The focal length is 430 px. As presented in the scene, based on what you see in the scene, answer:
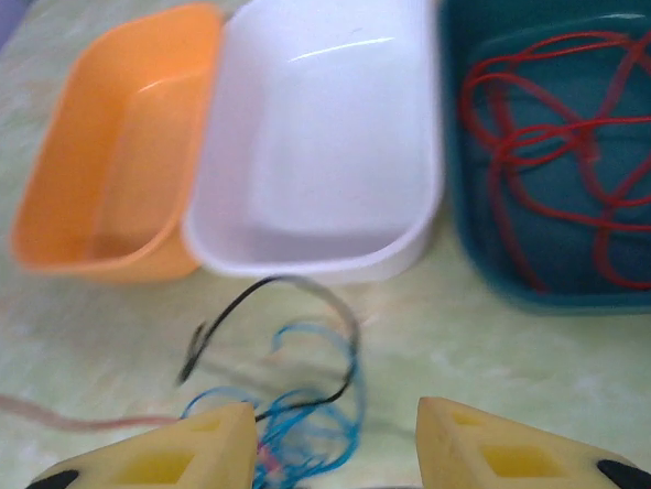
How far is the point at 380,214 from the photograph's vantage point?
12.10 inches

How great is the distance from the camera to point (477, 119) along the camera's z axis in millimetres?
310

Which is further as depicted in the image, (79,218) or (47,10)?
(47,10)

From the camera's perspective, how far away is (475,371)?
250 millimetres

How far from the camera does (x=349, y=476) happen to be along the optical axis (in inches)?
9.78

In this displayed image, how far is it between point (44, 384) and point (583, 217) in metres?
0.416

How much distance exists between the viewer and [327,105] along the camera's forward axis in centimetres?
36.3

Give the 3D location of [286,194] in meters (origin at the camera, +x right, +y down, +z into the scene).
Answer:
(-0.030, -0.039, 0.340)

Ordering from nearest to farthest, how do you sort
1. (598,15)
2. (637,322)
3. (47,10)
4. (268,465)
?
(637,322) < (268,465) < (598,15) < (47,10)

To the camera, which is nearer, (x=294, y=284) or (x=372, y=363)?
(x=372, y=363)

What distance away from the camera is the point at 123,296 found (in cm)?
35.4

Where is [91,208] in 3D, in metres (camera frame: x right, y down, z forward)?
(-0.211, -0.032, 0.388)

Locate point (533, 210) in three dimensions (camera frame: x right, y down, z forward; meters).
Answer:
(0.133, -0.021, 0.273)

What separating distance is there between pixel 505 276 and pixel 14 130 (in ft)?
1.822

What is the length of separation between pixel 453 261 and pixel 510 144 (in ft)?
0.301

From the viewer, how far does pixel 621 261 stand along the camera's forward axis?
24.5 cm

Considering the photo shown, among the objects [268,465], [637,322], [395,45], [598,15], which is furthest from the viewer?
[395,45]

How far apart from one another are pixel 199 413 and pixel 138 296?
0.114 meters

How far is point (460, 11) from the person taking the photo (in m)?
0.300

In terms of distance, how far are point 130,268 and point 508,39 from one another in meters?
0.323

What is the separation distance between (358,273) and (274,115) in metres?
0.186

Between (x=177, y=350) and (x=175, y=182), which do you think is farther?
(x=175, y=182)

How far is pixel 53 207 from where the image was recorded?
14.00 inches
